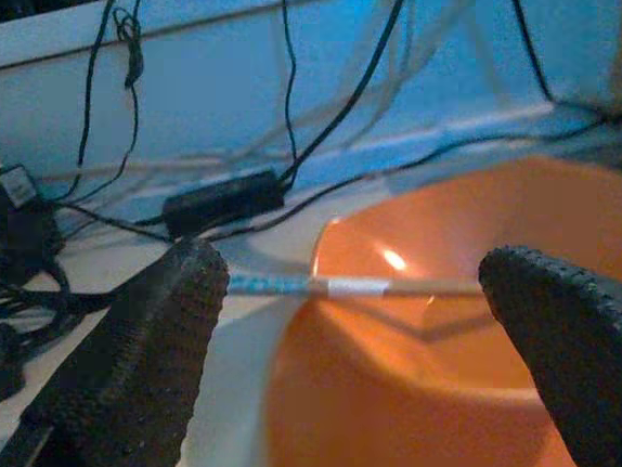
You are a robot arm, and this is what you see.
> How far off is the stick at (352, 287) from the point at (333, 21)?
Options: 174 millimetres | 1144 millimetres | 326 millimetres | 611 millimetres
326 millimetres
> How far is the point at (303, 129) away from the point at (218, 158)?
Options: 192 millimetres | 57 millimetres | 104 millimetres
104 millimetres
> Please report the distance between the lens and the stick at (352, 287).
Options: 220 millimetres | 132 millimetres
220 millimetres
